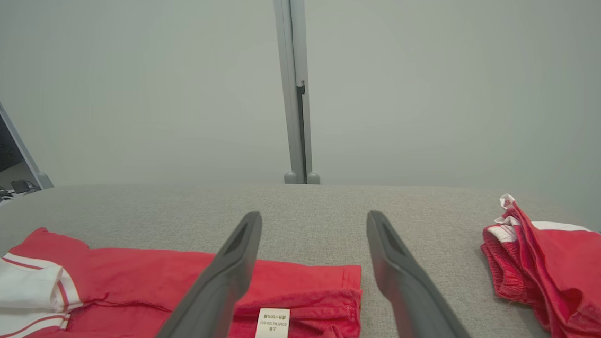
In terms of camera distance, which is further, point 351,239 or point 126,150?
point 126,150

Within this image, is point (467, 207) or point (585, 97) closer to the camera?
point (467, 207)

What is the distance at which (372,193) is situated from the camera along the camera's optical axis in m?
0.436

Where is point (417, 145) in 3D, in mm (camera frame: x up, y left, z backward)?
(65, -320, -718)

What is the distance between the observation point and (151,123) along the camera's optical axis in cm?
83.8

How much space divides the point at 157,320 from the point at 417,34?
2.351 feet

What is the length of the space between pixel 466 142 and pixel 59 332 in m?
0.840

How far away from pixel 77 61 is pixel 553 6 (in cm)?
122.2

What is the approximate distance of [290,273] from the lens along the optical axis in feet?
0.837

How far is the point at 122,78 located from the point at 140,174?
0.318 meters

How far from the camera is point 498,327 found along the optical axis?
0.678 feet

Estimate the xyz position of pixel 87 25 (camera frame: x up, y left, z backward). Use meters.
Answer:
(0.393, 0.586, -0.745)

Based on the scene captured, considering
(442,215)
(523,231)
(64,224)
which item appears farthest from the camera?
(64,224)

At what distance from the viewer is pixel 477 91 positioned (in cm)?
63.9

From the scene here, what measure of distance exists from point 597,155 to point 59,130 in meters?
1.630

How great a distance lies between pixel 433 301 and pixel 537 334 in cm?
24.1

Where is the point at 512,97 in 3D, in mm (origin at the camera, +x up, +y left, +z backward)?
(175, -518, -628)

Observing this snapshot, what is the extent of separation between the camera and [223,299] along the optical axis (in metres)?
0.067

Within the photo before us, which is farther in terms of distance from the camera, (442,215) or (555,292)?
(442,215)

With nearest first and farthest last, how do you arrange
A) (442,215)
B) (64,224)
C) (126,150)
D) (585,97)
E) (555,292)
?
(555,292)
(442,215)
(64,224)
(585,97)
(126,150)

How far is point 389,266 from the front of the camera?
0.077 metres

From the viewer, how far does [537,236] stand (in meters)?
0.236

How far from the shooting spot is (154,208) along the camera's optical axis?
42.5 centimetres
